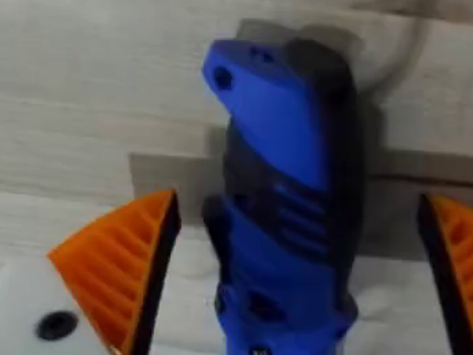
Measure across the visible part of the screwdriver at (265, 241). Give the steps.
True size ≈ 5.5 cm
Edges: (214, 242), (358, 241)
Size in the image = √((358 - 214)² + (242 - 241)²) = 144 px
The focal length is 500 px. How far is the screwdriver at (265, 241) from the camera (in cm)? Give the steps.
Distance from the camera = focal length × true size / size in the image = 500 × 5.5 / 144 = 19.1 cm
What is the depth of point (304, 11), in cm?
17.1
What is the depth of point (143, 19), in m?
0.18
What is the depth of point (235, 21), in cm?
17.5
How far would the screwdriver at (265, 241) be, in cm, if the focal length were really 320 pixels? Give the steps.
Distance from the camera = focal length × true size / size in the image = 320 × 5.5 / 144 = 12.2 cm
